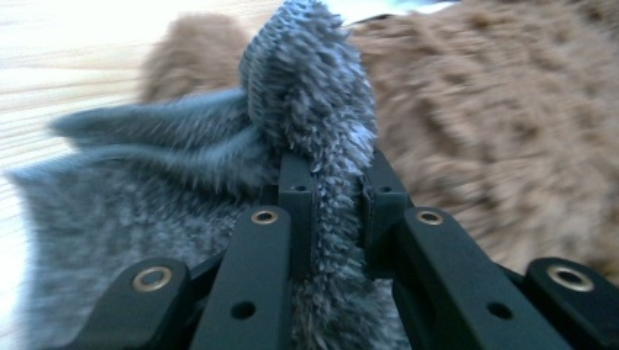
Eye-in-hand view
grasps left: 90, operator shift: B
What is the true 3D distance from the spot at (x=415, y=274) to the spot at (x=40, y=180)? 0.133 m
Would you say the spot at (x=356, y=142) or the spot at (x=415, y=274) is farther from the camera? The spot at (x=356, y=142)
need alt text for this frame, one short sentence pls A black gripper pinches a fuzzy blue-grey cloth in front of a fluffy brown item on a pale wood surface.
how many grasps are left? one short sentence There are 90 grasps left.
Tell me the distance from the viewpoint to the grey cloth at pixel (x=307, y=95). 0.103 m
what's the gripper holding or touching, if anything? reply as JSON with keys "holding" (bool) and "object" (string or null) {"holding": true, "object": "fuzzy grey cloth"}
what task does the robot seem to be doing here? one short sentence It seems to be picking up or moving a fuzzy grey cloth.
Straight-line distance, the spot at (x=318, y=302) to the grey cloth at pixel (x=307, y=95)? 0.063 m
